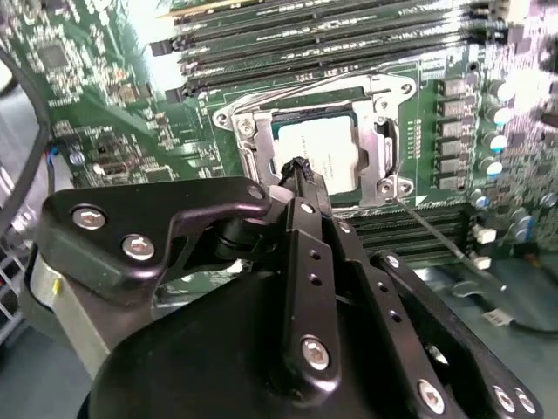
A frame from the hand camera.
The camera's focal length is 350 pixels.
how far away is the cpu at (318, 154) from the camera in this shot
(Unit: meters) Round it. 0.18 m
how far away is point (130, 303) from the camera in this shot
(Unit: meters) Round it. 0.07 m
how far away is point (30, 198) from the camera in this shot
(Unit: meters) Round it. 0.23 m
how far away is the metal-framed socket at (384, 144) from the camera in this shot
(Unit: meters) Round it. 0.17 m
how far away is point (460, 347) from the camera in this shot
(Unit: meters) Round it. 0.10 m
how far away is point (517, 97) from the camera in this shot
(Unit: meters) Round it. 0.17 m
